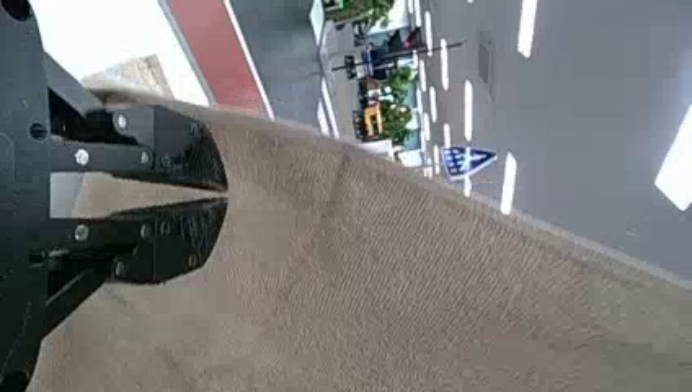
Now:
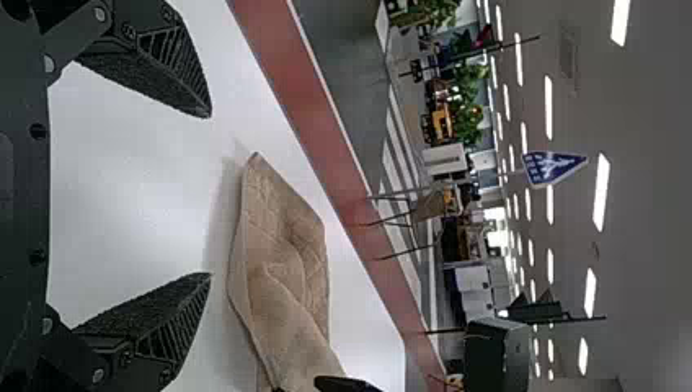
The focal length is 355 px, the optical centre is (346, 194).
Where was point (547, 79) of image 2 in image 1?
[467, 83]
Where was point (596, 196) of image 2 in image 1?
[505, 192]
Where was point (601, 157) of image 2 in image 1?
[509, 155]
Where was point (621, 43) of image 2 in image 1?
[526, 55]
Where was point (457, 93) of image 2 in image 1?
[389, 94]
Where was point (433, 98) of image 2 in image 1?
[365, 96]
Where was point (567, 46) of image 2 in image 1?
[484, 54]
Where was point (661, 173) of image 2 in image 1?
[555, 170]
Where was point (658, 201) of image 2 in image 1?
[552, 195]
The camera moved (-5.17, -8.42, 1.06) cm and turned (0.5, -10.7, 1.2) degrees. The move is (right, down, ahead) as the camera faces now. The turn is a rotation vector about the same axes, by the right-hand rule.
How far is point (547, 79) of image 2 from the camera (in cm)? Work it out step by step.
In image 1: (467, 83)
Lens distortion: small
With the camera's turn undone = (467, 83) rotated by (-0.5, 10.7, -1.2) degrees = (544, 73)
Disparity in y = 73 - 79 = -6 px, too small to triangulate
Estimated depth ≈ 604.8 cm
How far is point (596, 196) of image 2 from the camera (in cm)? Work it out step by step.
In image 1: (505, 192)
Lens distortion: small
With the camera's turn undone = (505, 192) rotated by (-0.5, 10.7, -1.2) degrees = (593, 191)
Disparity in y = 191 - 196 = -5 px, too small to triangulate
Estimated depth ≈ 470.7 cm
